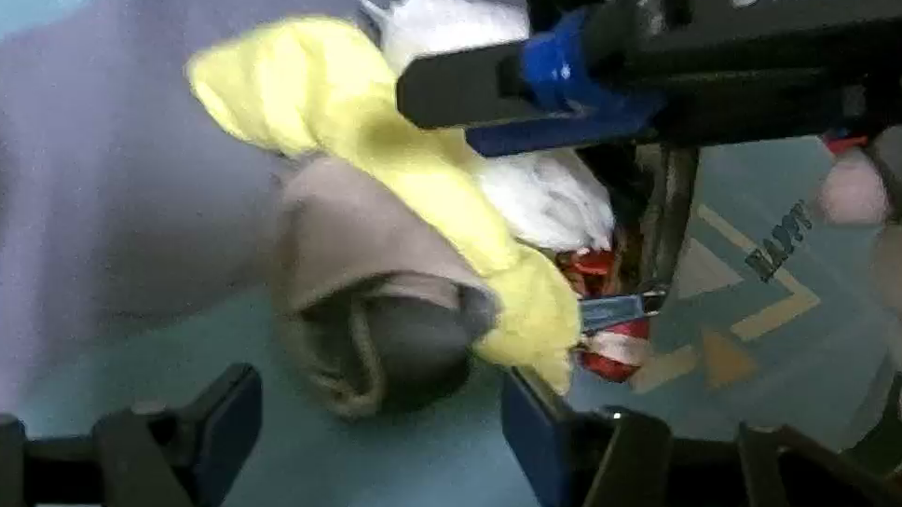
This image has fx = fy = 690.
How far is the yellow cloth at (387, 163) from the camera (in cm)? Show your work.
Real size ≈ 16.5 cm
Endpoints: (243, 37), (580, 333)
Size in the image = √((580 − 243)² + (333 − 37)²) = 449 px
Depth = focal length × real size / size in the image = 690 × 16.5 / 449 = 25.4 cm
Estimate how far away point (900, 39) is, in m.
0.10
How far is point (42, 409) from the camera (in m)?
0.18
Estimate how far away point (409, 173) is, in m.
0.23
